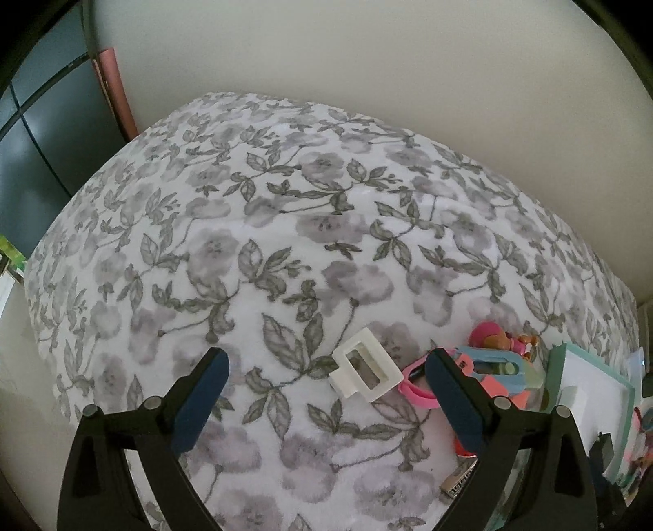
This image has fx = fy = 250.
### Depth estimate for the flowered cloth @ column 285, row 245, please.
Close to 10.1 inches.

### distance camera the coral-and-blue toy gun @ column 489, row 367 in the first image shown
The coral-and-blue toy gun @ column 489, row 367 in the first image shown sits about 6.1 inches away.

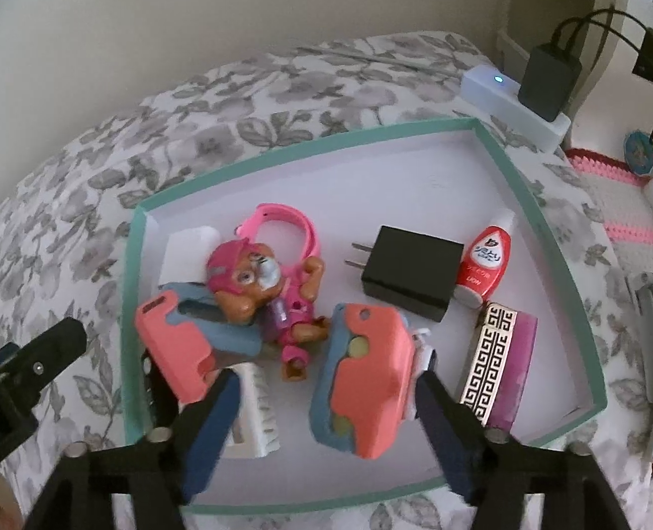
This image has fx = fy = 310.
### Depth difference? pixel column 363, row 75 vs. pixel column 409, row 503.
The gap is 6.6 inches.

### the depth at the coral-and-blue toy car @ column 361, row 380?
It's roughly 5.0 inches from the lens.

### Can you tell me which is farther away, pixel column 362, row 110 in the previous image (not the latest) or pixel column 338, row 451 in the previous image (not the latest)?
The more distant is pixel column 362, row 110 in the previous image (not the latest).

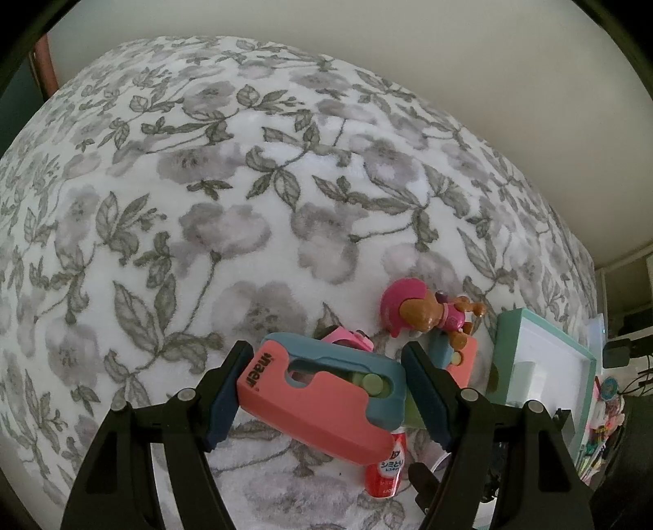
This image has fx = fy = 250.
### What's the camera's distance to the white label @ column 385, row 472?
5.0 inches from the camera.

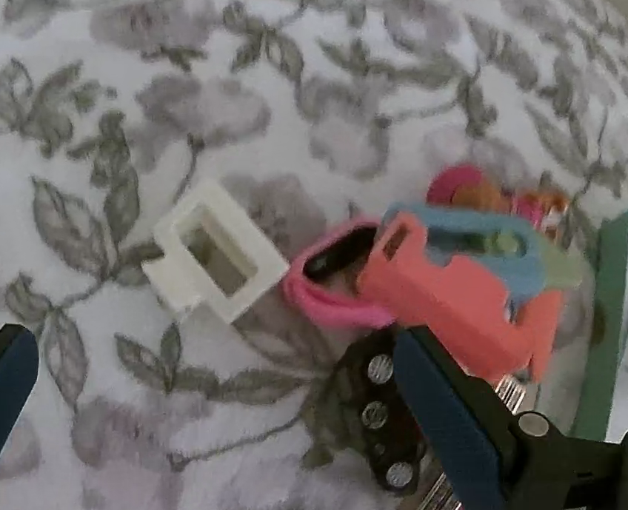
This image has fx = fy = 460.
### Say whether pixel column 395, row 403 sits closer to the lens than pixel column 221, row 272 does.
yes

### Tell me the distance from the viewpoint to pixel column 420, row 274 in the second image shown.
Somewhere near 6.4 inches.

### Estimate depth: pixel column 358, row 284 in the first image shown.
Close to 9.4 inches.

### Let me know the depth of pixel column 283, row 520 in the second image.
Somewhere near 5.4 inches.

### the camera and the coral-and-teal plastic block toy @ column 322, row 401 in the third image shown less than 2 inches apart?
no

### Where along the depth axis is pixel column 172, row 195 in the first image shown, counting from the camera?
11.8 inches.

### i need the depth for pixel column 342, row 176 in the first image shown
12.3 inches from the camera.

